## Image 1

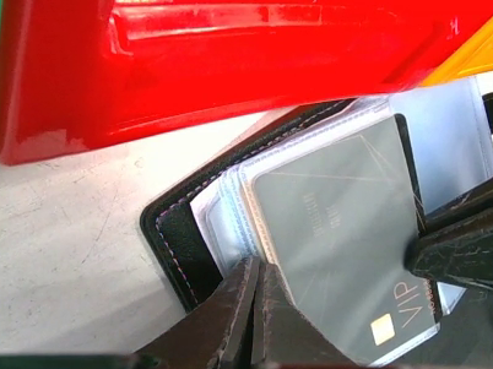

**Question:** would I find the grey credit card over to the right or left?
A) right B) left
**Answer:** A)

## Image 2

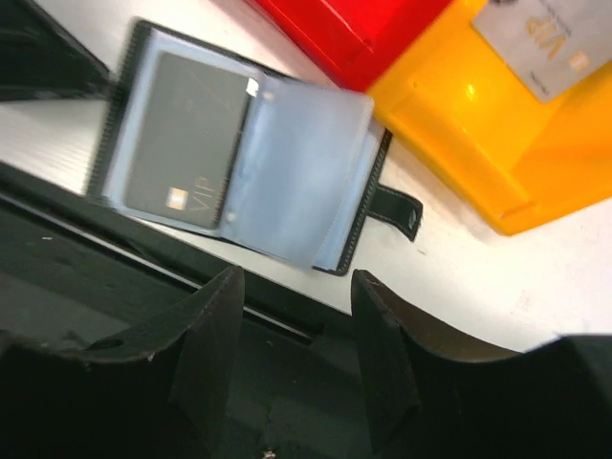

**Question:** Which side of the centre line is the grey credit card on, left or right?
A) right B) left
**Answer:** B)

